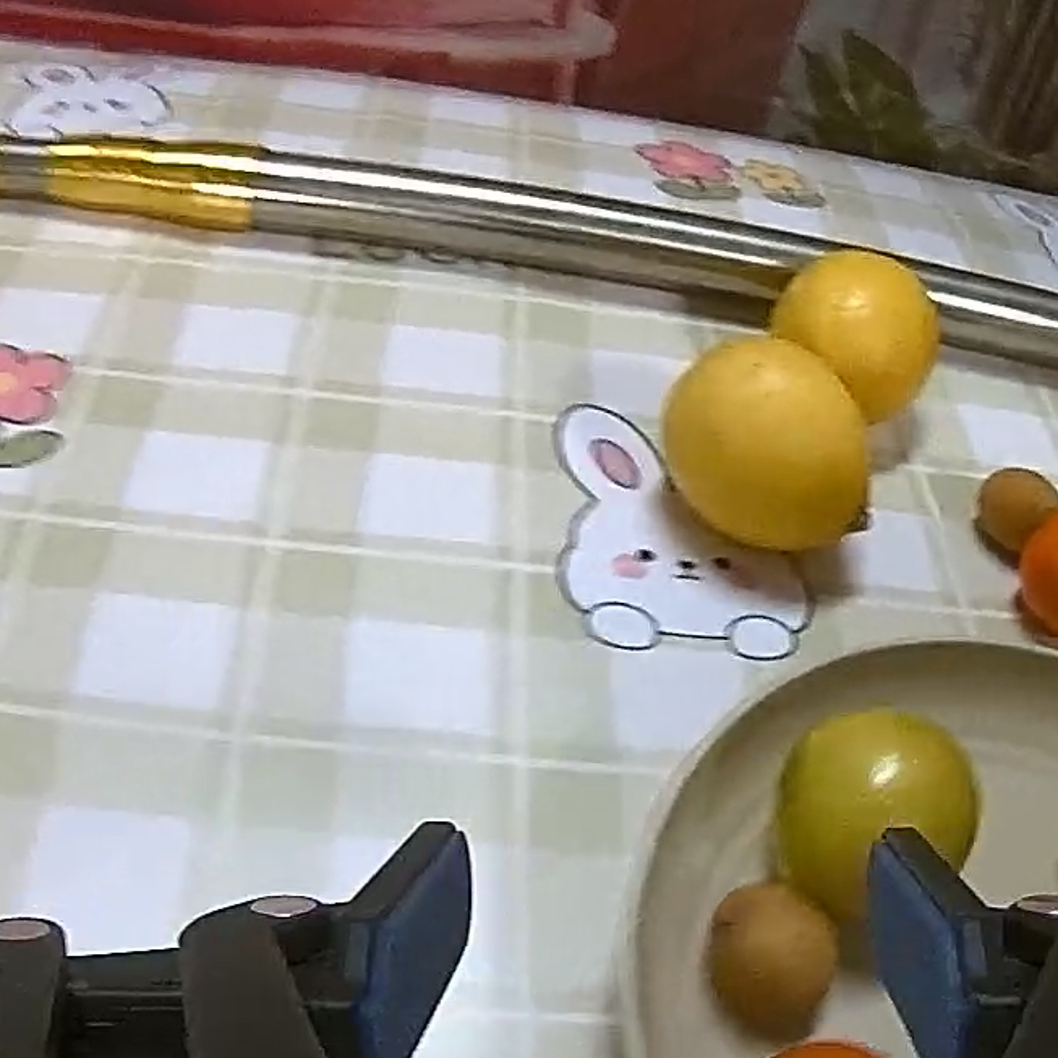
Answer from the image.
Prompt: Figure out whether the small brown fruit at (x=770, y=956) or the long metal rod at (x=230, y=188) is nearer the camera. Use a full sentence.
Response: In the depth comparison of the long metal rod at (x=230, y=188) and the small brown fruit at (x=770, y=956), the closer one is the small brown fruit.

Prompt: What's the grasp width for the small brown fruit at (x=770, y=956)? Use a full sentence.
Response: Side to side, the width of the small brown fruit at (x=770, y=956) is about 2.7cm.

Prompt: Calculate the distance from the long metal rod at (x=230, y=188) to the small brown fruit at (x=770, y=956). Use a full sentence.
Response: The distance separating the long metal rod at (x=230, y=188) and the small brown fruit at (x=770, y=956) is roughly 31.0cm.

